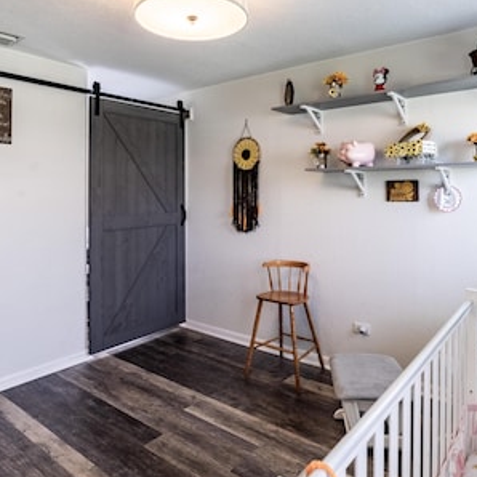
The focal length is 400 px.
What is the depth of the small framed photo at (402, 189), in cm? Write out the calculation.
Edges: (385, 191), (419, 191)
True size ~ 23.8 cm
Apparent size = 419 - 385 = 34 px
Distance from the camera = focal length * true size / apparent size = 400 * 23.8 / 34 = 280.0 cm
